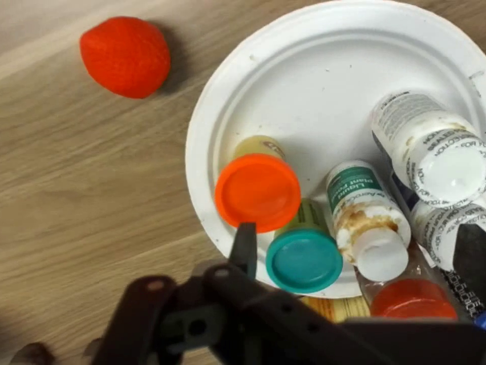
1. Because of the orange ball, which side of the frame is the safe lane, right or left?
Right
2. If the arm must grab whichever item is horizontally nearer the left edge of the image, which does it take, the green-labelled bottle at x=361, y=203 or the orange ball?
The orange ball
